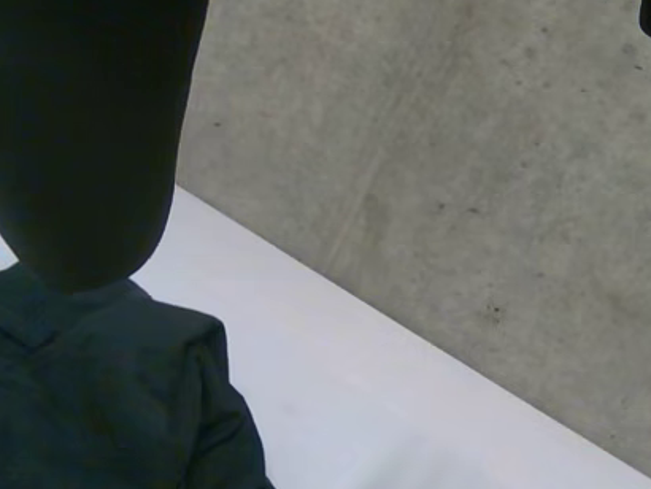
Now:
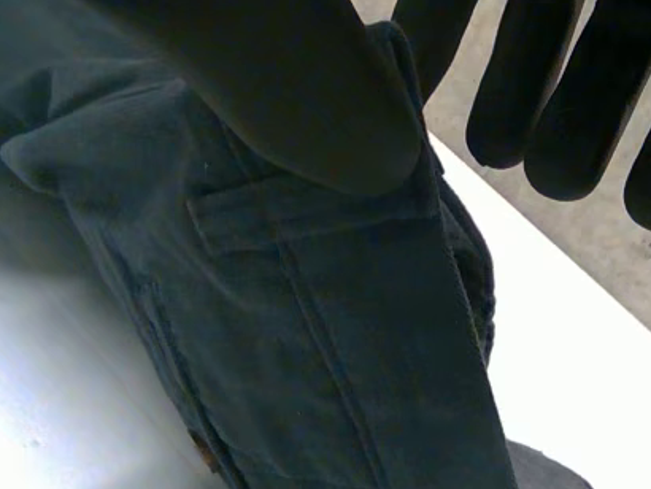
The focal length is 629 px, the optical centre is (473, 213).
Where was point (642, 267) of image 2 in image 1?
[493, 332]
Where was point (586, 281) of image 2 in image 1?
[441, 359]
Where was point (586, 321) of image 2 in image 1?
[440, 402]
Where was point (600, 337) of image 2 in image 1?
[457, 415]
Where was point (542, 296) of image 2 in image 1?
[389, 387]
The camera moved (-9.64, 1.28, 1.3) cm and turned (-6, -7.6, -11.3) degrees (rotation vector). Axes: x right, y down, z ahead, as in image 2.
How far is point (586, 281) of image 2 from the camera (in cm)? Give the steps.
Match in image 1: (441, 359)
Lens distortion: small
With the camera's turn undone = (441, 359) rotated by (6, 7.6, 11.3) degrees = (503, 290)
Disparity in x = 503 - 586 = -83 px
Pixels from centre = 503 - 473 = 30 px
Depth = (focal length * move right - pixels from centre * move ahead) / disparity = (629 * (-9.64) - 30 * 1.3) / (-83) = (-6063.56 - 39) / (-83) = -6102.56 / (-83) = 73.5 cm
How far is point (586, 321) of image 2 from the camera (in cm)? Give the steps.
Match in image 1: (440, 402)
Lens distortion: small
With the camera's turn undone = (440, 402) rotated by (6, 7.6, 11.3) degrees = (494, 331)
Disparity in x = 494 - 586 = -92 px
Pixels from centre = 494 - 473 = 21 px
Depth = (focal length * move right - pixels from centre * move ahead) / disparity = (629 * (-9.64) - 21 * 1.3) / (-92) = (-6063.56 - 27.3) / (-92) = -6090.86 / (-92) = 66.2 cm
